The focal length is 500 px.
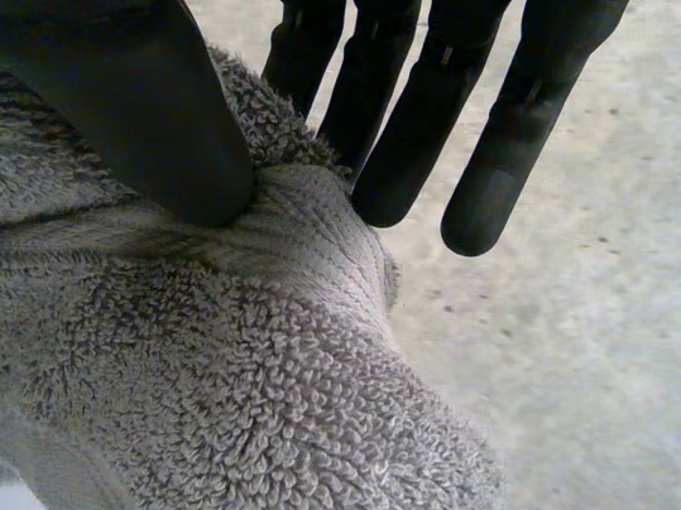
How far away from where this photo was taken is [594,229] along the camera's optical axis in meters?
0.540

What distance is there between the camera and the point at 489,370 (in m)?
0.583

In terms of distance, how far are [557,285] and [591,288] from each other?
0.124 feet

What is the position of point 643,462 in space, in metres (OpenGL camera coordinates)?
(0.364, -0.250, -0.619)

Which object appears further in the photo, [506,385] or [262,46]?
[506,385]

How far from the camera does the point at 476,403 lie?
1.949 ft

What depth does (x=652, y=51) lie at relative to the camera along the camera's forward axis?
493mm

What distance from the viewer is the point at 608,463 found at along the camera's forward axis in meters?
0.619

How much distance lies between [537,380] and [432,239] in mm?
212

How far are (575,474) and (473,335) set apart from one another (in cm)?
22.9

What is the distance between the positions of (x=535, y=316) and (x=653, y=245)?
0.475 feet

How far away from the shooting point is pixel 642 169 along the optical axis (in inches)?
20.64

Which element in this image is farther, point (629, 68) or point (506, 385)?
point (506, 385)

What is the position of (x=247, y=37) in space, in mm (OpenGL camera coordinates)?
(-92, 214, -478)

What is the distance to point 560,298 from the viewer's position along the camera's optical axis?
0.560 m

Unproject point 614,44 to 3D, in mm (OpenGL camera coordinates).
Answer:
(268, 206, -489)

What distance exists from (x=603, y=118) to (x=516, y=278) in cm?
18.6

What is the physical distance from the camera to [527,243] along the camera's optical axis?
1.780ft

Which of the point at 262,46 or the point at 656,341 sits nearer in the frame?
the point at 262,46

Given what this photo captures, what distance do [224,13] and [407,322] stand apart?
14.77 inches

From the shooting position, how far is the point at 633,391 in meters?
0.593
